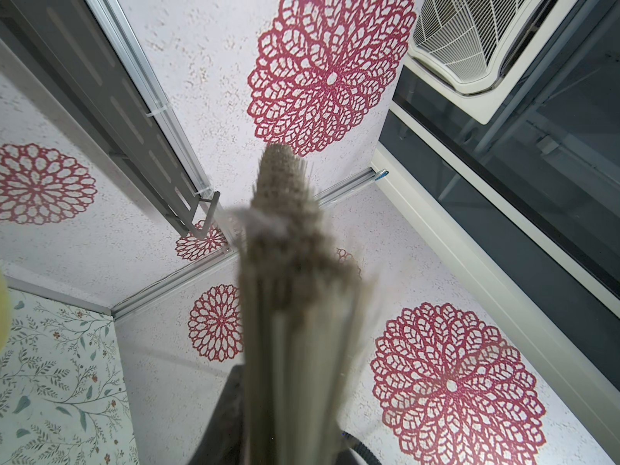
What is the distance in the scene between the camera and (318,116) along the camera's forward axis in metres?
0.617

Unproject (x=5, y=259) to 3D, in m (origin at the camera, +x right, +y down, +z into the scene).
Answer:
(-0.594, 0.051, 0.424)

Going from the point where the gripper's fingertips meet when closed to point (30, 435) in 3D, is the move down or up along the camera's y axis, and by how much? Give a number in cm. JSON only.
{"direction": "down", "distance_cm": 25.6}

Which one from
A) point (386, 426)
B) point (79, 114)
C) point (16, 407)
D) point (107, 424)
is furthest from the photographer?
point (107, 424)

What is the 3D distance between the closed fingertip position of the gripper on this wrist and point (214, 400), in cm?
73.1

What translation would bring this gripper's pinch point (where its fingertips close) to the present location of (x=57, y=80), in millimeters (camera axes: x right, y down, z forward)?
(-228, -189, 124)

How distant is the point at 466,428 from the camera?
0.675 metres

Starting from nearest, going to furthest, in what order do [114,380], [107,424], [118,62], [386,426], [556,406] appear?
[386,426]
[118,62]
[107,424]
[114,380]
[556,406]

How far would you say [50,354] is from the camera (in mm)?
443

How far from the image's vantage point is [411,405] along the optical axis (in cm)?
68.6

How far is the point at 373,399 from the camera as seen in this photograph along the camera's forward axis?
89 mm

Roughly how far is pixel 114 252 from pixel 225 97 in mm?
442

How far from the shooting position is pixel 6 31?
6.97 inches

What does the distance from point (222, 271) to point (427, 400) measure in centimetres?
64.7

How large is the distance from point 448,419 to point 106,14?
0.949 metres

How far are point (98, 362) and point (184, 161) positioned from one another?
0.505 meters

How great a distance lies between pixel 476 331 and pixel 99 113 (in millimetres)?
920

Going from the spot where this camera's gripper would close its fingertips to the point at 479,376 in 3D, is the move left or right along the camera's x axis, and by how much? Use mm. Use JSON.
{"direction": "right", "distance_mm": 427}

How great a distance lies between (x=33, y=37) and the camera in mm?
185

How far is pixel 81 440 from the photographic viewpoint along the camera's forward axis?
0.434 m

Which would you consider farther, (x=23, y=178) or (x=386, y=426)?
(x=23, y=178)

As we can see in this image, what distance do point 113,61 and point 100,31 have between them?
0.098ft

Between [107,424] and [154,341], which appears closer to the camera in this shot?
[107,424]

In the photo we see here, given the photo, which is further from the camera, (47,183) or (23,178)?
(47,183)

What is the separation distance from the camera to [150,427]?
637 millimetres

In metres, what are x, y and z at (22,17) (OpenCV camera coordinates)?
(-0.232, -0.164, 0.177)

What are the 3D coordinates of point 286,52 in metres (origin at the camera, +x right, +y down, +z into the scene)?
(-0.044, -0.296, 0.454)
